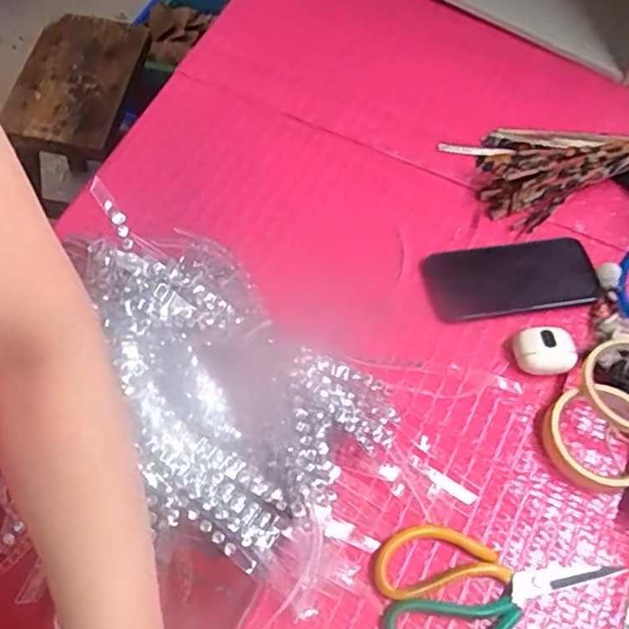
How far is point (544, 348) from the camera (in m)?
0.570
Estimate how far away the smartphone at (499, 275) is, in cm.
62.7
